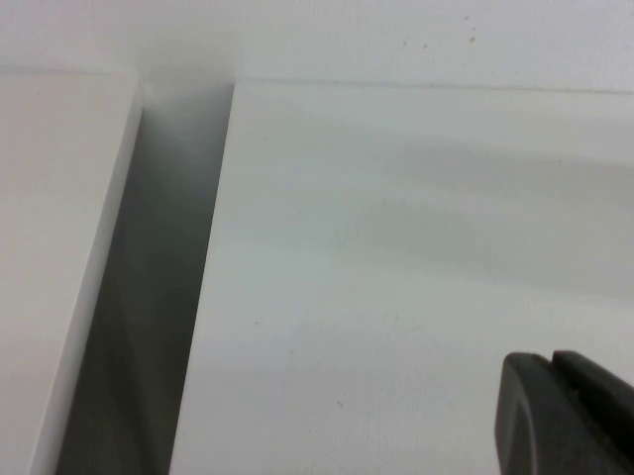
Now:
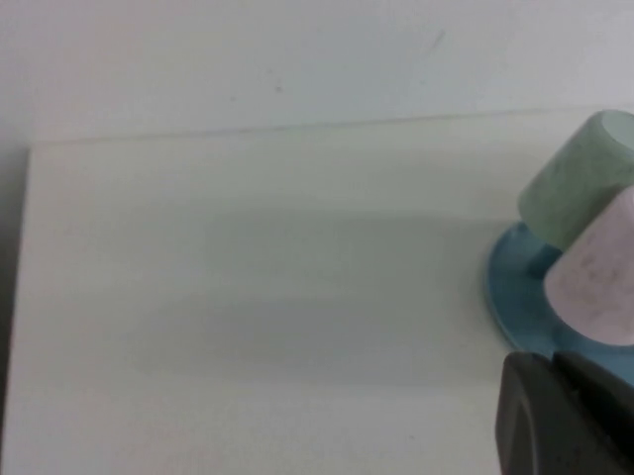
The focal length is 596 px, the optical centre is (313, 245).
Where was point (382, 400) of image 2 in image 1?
[593, 306]
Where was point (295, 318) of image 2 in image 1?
[488, 225]
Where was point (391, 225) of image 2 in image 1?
[599, 166]
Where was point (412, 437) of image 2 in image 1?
[632, 344]
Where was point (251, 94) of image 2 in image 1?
[451, 38]
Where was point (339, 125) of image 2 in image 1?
[538, 85]
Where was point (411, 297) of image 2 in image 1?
[625, 226]
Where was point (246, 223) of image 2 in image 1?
[436, 148]
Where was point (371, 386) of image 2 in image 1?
[579, 293]
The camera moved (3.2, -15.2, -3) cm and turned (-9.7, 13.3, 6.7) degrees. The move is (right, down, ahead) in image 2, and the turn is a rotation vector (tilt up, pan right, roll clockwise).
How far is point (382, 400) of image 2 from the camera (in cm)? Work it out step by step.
Match in image 1: (593, 306)
Lens distortion: small
Corrected for the turn = (593, 306) rotated by (9.7, -13.3, -6.7) degrees = (437, 181)
Shift in y = 181 - 400 = -219 px
Pixels from centre = 181 - 245 = -64 px
Depth = (focal length * move down - pixels from centre * move ahead) / shift = (596 * (-15.2) - (-64) * (-3)) / (-219) = (-9059.2 - 192) / (-219) = -9251.2 / (-219) = 42.2 cm
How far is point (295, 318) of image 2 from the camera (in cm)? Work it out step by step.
Match in image 1: (488, 225)
Lens distortion: small
Corrected for the turn = (488, 225) rotated by (9.7, -13.3, -6.7) degrees = (338, 113)
Shift in y = 113 - 318 = -205 px
Pixels from centre = 113 - 245 = -132 px
Depth = (focal length * move down - pixels from centre * move ahead) / shift = (596 * (-15.2) - (-132) * (-3)) / (-205) = (-9059.2 - 396) / (-205) = -9455.2 / (-205) = 46.1 cm
